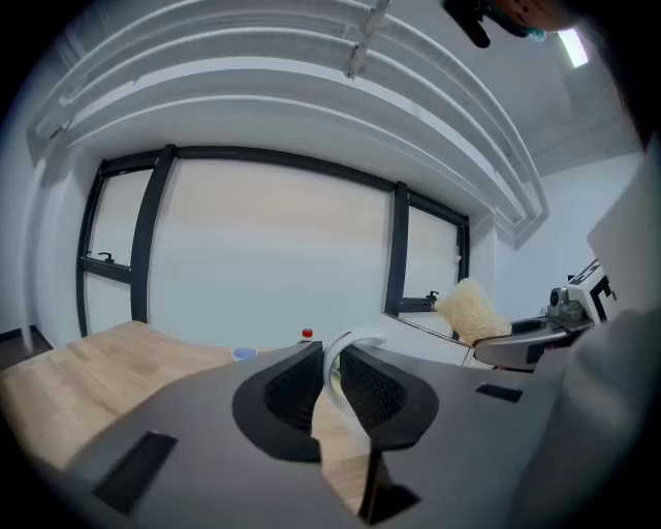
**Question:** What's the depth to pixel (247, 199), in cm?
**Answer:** approx. 82.4 centimeters

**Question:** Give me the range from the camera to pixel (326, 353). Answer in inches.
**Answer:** approx. 3.8 inches

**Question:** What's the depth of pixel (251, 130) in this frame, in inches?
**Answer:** approx. 26.7 inches

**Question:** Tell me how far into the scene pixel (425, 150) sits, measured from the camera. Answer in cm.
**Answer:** approx. 80.3 centimeters

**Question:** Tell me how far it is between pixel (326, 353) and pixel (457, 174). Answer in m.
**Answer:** approx. 1.372 meters

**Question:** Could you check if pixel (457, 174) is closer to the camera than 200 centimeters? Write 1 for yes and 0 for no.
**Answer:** 1

